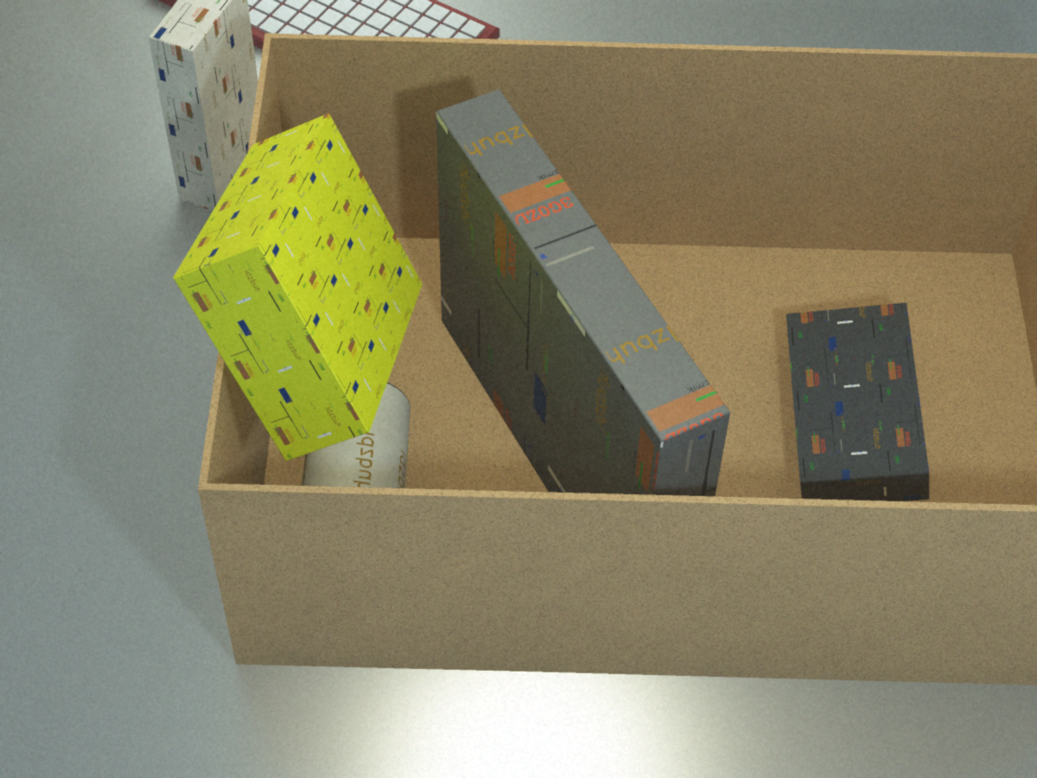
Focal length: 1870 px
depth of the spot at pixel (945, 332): 149 cm.
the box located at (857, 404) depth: 139 cm.
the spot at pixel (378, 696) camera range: 129 cm.
